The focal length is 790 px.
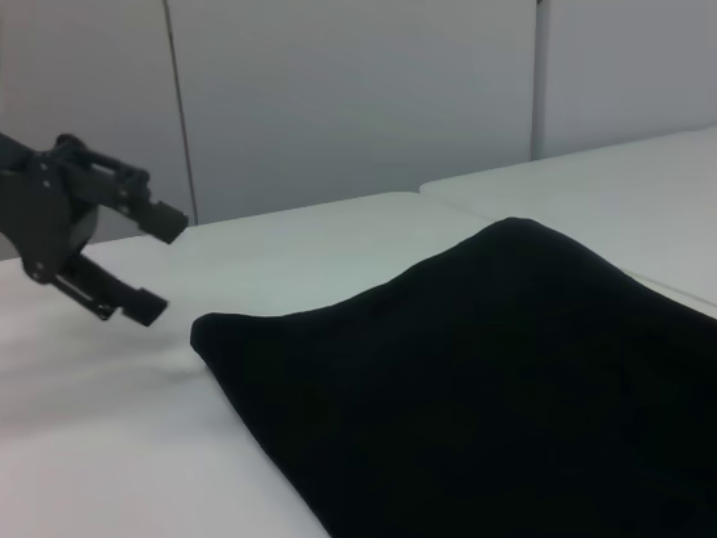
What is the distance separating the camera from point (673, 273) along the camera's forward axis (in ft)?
1.839

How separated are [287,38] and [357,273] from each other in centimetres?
34.9

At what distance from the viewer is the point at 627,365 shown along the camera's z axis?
428 millimetres

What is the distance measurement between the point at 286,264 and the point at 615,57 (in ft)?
1.782

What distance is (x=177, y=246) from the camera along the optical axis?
0.688 metres

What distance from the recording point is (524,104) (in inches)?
36.95

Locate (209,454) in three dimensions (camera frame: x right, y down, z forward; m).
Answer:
(-0.070, 0.088, 0.376)

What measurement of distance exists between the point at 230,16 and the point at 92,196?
470 mm

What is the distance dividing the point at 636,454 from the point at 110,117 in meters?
0.667

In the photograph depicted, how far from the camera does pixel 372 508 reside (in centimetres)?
32.5

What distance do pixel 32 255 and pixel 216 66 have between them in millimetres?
471

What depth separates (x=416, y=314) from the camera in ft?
1.632

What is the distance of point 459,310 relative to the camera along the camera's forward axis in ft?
1.635

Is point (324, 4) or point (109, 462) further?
point (324, 4)

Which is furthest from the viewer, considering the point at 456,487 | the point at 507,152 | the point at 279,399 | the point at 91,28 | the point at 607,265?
the point at 507,152

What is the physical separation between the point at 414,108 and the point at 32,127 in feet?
1.325

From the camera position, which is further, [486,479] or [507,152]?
[507,152]

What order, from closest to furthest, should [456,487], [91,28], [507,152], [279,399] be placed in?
1. [456,487]
2. [279,399]
3. [91,28]
4. [507,152]

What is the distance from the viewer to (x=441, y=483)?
0.338m

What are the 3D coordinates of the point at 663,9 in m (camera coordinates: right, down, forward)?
(0.361, -0.306, 0.943)

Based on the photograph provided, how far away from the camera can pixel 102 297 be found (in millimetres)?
446

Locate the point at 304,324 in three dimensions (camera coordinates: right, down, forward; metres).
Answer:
(-0.033, 0.034, 0.490)

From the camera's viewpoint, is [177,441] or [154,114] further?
[154,114]
